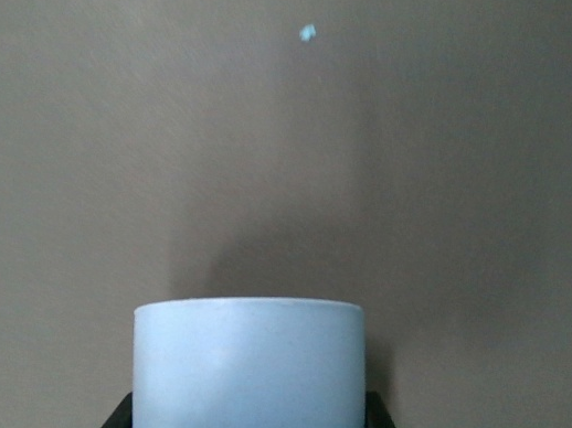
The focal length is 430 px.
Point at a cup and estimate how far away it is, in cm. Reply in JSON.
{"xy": [250, 383], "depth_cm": 11.0}
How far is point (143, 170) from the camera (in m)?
0.19
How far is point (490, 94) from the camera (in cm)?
18.1
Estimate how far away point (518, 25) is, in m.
0.18
